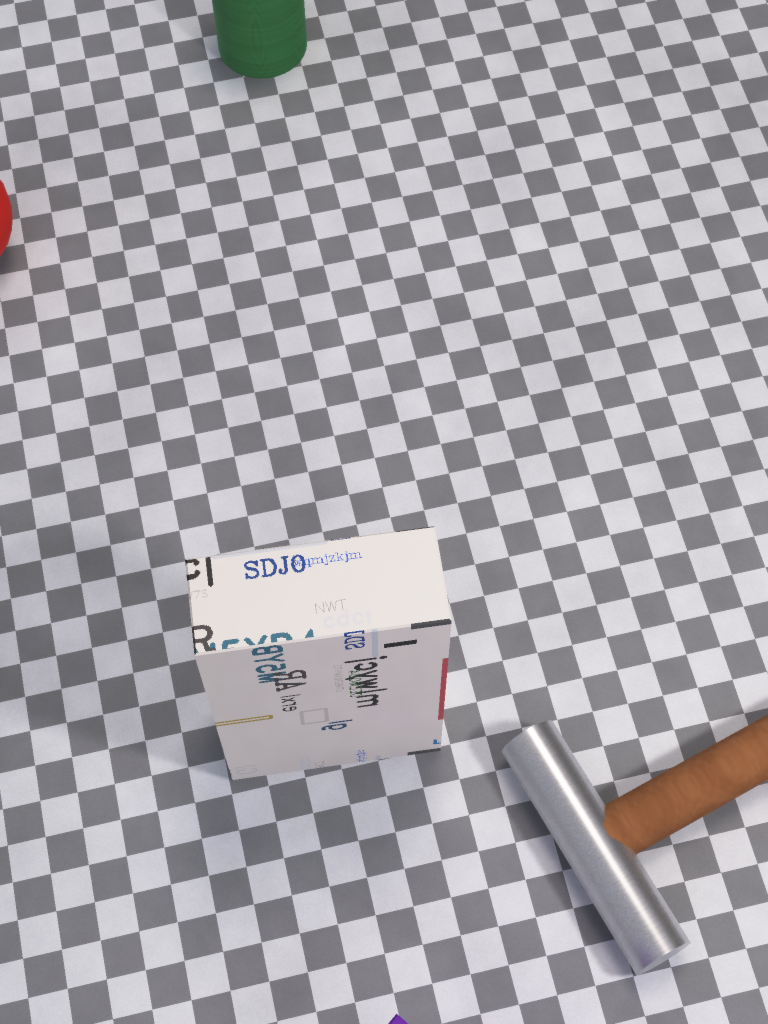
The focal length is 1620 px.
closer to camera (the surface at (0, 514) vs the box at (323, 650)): The box at (323, 650)
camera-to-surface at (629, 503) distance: 784 mm
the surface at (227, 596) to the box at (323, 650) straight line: 41 mm
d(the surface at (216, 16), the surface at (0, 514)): 301 mm
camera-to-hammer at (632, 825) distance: 689 mm
